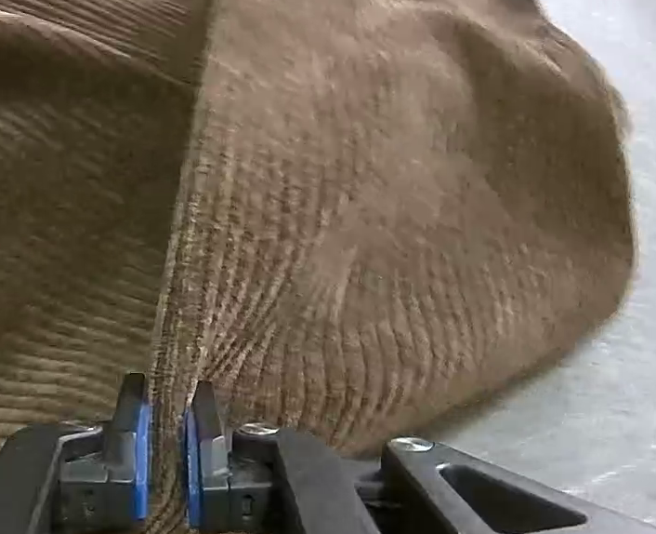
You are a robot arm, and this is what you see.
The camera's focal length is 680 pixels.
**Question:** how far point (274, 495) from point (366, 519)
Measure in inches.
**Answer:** 0.7 in.

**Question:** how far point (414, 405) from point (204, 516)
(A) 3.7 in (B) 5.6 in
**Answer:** B

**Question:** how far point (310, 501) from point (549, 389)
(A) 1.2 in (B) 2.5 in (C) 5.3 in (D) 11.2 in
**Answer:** D

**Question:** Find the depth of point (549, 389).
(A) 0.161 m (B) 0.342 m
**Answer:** B

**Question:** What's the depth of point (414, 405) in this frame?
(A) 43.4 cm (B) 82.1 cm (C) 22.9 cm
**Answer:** C

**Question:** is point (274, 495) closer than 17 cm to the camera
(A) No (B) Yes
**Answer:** B

